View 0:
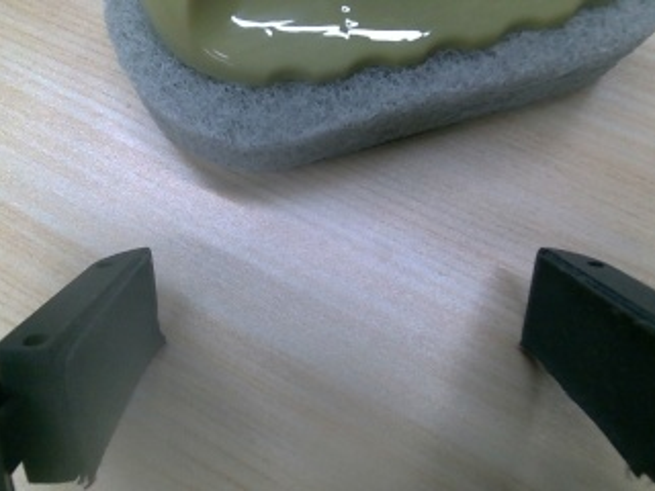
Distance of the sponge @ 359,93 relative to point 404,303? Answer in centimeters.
4.9 centimeters
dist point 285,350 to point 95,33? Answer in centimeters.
10.2 centimeters
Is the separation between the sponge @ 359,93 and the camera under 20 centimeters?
Yes
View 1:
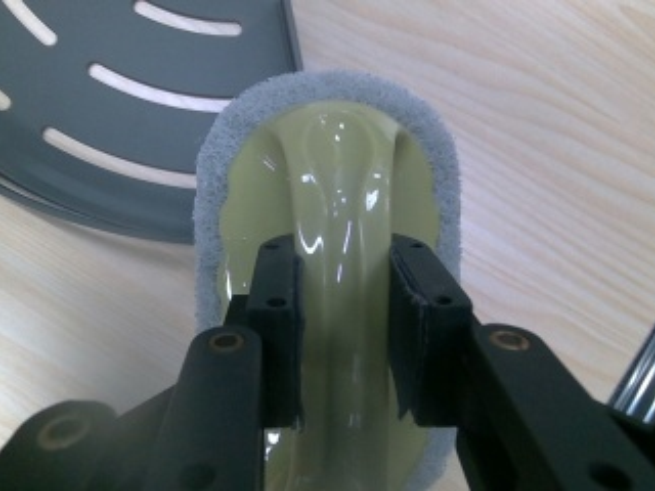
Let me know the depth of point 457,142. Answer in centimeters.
24.2 centimeters
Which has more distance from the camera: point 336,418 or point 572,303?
Point 572,303
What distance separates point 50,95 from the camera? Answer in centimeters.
21.9 centimeters
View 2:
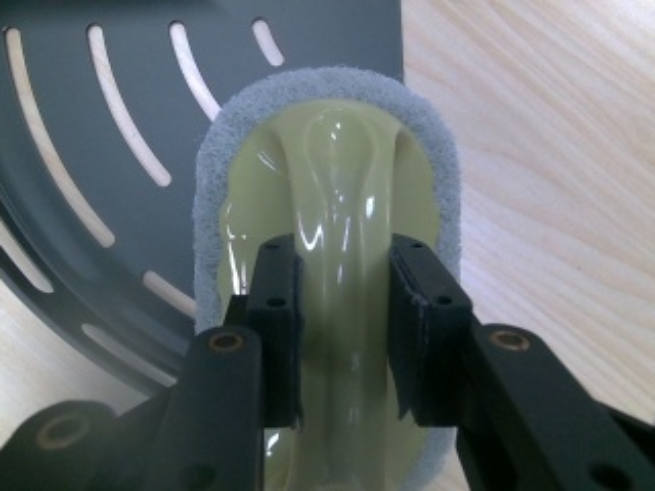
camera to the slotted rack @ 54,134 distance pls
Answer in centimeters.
21.1 centimeters
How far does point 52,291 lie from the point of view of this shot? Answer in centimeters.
19.3 centimeters
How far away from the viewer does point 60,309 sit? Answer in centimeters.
18.6 centimeters
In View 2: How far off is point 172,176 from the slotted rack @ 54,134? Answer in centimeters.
6.3 centimeters
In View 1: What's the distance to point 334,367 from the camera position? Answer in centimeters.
9.4 centimeters
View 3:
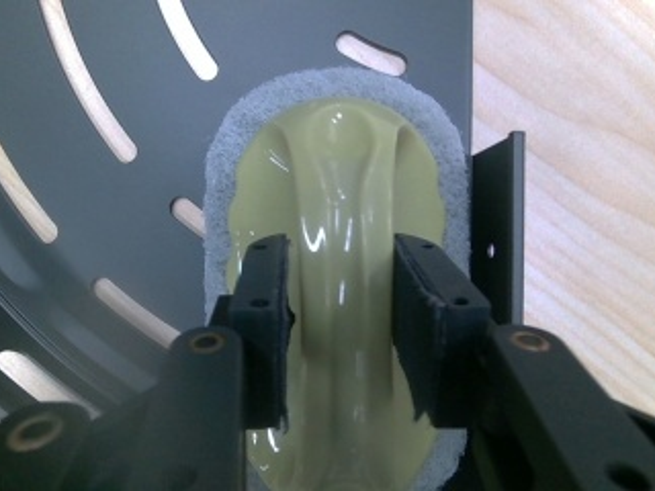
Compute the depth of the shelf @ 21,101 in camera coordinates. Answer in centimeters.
15.3 centimeters
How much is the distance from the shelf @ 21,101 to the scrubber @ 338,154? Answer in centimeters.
12.9 centimeters
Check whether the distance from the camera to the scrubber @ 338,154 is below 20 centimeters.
Yes
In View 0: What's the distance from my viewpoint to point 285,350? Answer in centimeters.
10.3 centimeters
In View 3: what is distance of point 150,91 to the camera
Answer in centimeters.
15.4 centimeters
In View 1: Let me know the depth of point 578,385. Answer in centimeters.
6.3 centimeters
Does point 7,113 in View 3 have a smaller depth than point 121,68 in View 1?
Yes
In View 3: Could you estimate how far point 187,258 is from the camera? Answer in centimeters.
15.6 centimeters
